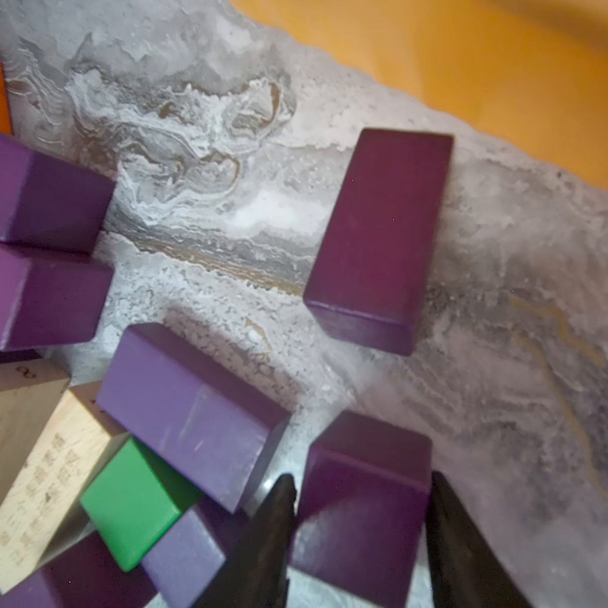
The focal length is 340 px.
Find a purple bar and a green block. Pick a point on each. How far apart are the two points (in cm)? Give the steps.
Purple bar: pixel (382, 236), depth ≈ 9.2 cm
Green block: pixel (136, 500), depth ≈ 11.2 cm
Offset across the image ≈ 11.0 cm
Depth offset = 11.2 − 9.2 = 2.0 cm
Straight-line distance = √(offset across the image² + depth offset²) = √(11.0² + 2.0²) = 11.2 cm
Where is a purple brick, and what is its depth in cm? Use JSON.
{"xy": [363, 506], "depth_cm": 8.0}
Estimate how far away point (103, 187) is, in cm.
12.9
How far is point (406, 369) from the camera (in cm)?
10.6
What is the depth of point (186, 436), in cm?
10.7
